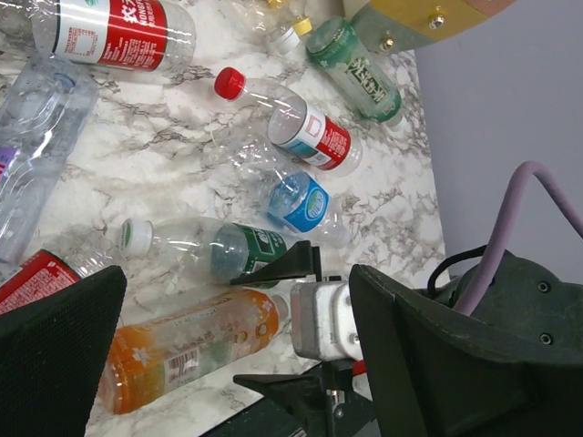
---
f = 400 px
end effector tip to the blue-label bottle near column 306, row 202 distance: 12.4 inches
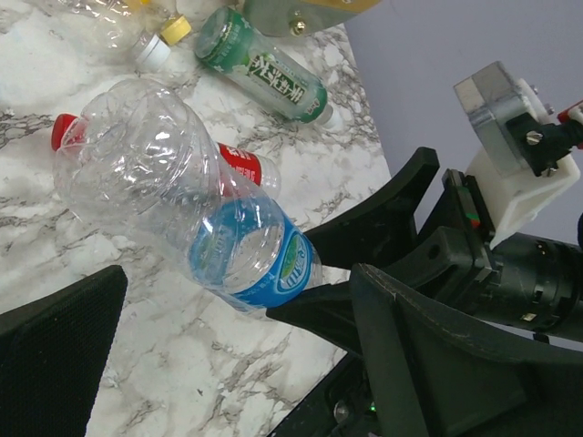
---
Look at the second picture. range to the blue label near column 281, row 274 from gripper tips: 3.0 inches
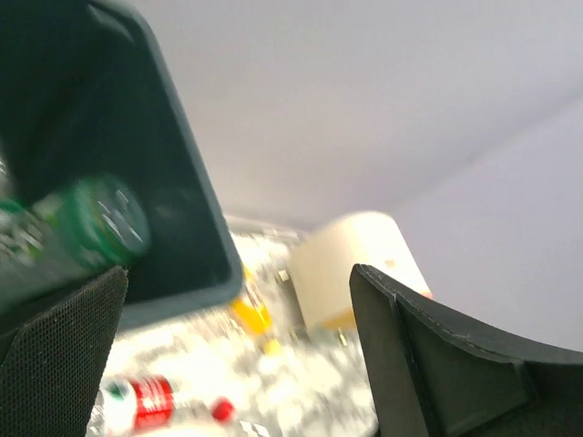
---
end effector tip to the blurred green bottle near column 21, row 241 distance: 7.7 inches
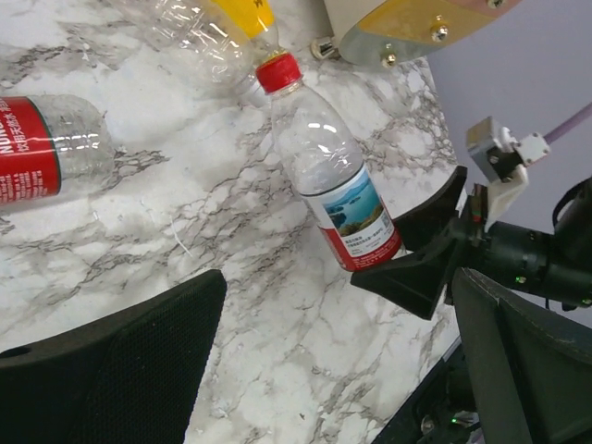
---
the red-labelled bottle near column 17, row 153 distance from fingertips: 8.1 inches
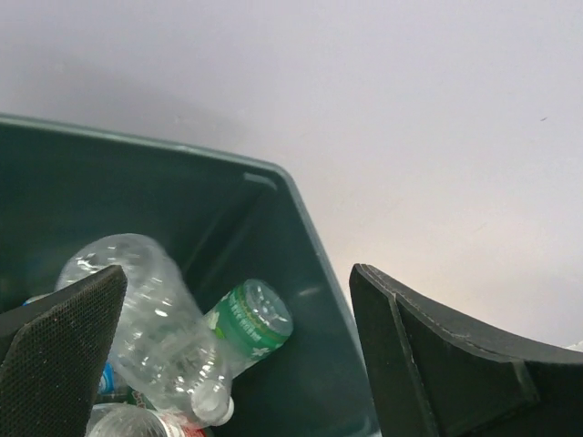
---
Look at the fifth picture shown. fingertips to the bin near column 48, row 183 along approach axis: 6.4 inches
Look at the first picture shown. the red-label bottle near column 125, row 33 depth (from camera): 12.5 inches
